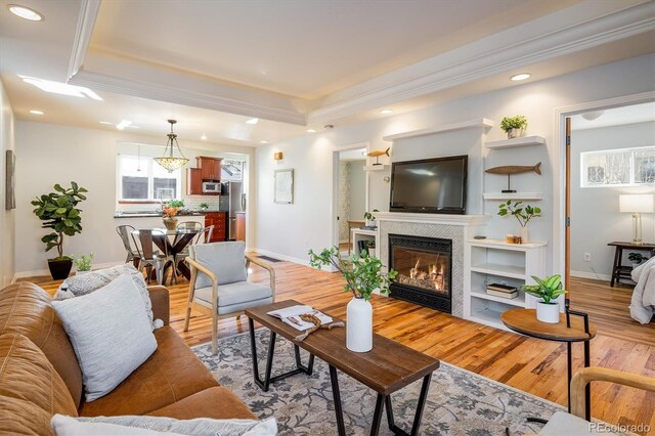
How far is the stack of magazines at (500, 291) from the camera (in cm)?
351.0
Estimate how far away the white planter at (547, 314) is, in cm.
187.1
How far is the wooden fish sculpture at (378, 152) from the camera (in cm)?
493.4
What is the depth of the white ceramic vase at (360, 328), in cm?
172.4
